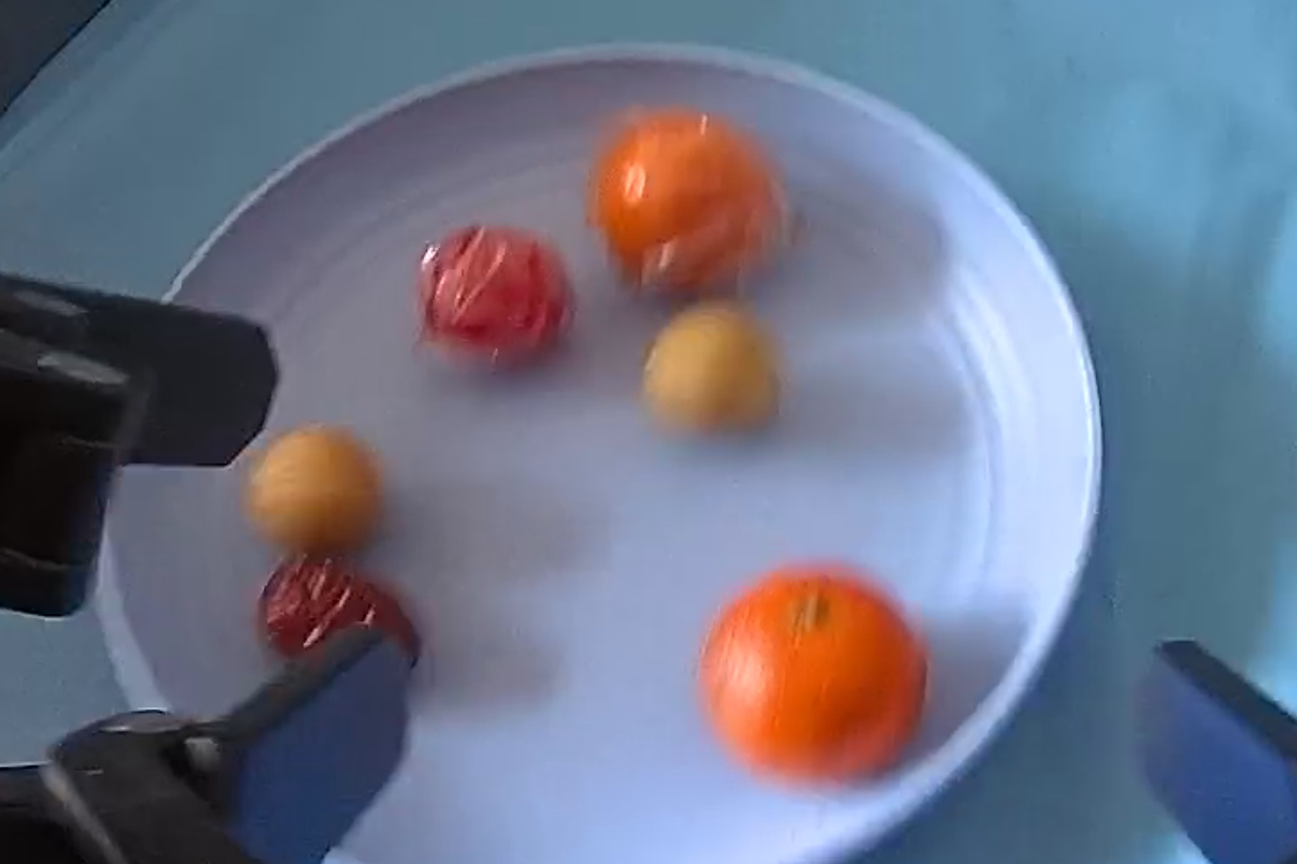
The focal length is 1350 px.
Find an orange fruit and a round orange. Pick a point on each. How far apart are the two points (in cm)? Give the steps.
Orange fruit: at (679, 200), depth ≈ 28.1 cm
Round orange: at (809, 670), depth ≈ 21.9 cm
Offset in the image plane ≈ 8.8 cm
Depth offset = 28.1 - 21.9 = 6.2 cm
Distance = √(offset in the image plane² + depth offset²) = √(8.8² + 6.2²) = 10.8 cm
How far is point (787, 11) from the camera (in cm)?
35.8
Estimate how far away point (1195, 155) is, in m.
0.323
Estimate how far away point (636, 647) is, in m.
0.250
